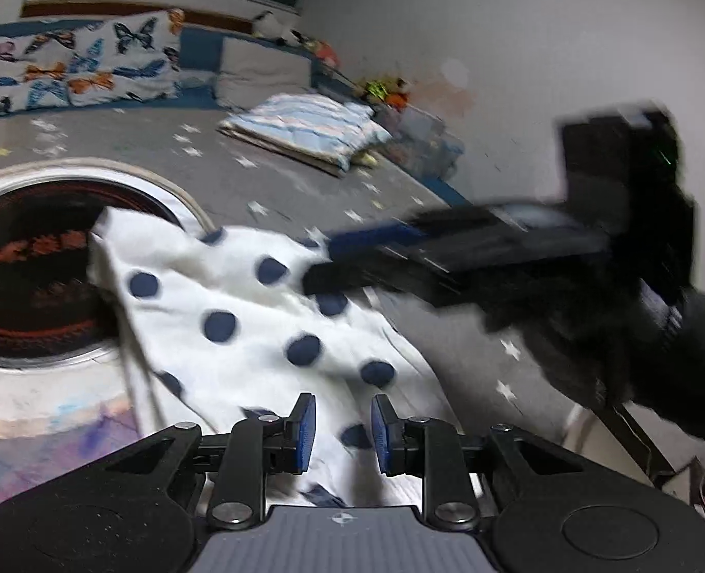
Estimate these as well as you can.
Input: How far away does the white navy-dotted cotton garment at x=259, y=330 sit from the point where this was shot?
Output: 217 mm
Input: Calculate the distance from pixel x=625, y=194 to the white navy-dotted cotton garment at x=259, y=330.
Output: 210 mm
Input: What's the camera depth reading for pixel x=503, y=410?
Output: 303 mm
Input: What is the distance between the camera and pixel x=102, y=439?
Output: 154 mm
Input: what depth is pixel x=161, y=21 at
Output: 1386 mm
